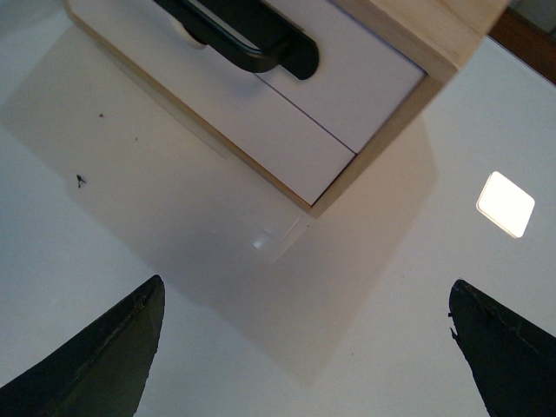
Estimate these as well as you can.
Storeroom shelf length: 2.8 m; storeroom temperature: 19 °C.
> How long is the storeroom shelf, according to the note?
The storeroom shelf is 2.8 m long.
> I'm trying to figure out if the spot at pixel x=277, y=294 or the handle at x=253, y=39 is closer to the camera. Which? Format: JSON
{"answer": "handle at x=253, y=39"}
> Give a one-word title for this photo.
Cabinet
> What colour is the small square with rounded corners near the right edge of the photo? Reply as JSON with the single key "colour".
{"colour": "white"}
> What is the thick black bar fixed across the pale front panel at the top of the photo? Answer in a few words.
A handle
